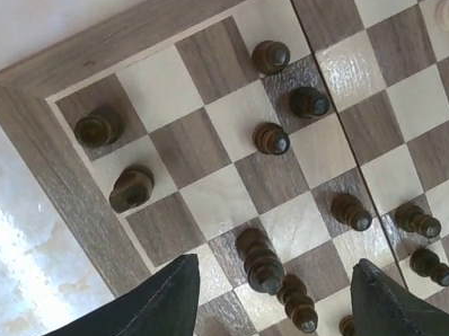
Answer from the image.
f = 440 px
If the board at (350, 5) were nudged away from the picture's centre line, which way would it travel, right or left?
right
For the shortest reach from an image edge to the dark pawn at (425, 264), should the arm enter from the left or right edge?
right
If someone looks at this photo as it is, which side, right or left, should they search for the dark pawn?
right
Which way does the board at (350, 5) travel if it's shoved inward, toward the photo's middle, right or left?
left
